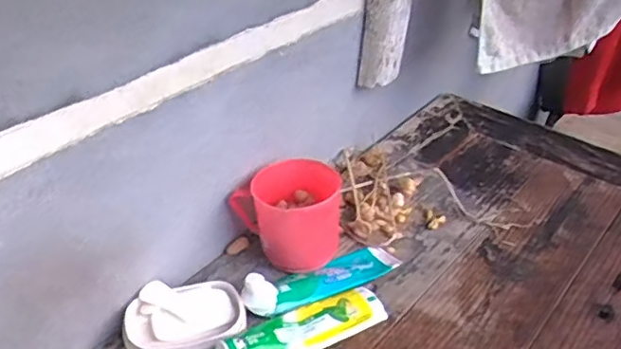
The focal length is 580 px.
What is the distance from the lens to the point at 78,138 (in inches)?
18.27

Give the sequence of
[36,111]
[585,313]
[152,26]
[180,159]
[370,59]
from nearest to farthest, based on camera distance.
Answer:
[36,111] → [152,26] → [180,159] → [585,313] → [370,59]

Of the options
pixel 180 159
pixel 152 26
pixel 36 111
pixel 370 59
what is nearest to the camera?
pixel 36 111

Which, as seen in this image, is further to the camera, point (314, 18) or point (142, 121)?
point (314, 18)

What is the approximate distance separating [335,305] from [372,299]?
4.1 centimetres

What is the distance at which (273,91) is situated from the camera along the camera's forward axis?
2.129 feet

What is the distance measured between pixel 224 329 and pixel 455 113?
562 millimetres

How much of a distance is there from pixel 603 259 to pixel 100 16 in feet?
2.051

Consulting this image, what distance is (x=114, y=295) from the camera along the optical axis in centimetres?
56.8

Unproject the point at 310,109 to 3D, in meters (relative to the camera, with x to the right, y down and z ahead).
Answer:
(0.000, -0.081, 0.726)

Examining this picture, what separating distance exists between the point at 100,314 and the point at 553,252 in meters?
0.523

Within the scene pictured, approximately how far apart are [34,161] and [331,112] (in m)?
0.405

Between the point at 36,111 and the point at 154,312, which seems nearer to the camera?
the point at 36,111

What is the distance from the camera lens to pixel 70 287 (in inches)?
20.36

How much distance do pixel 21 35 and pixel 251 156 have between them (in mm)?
300

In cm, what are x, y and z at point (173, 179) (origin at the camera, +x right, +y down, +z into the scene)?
(-13.7, 0.5, 57.5)

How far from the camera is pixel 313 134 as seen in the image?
75.7 centimetres

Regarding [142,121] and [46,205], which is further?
[142,121]

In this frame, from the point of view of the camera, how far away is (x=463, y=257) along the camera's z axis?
2.267 feet

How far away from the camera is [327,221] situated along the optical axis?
2.046ft

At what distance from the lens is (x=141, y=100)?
504mm

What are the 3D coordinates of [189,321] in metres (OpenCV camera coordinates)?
(-0.120, 0.146, 0.574)

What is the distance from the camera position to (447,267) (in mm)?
677
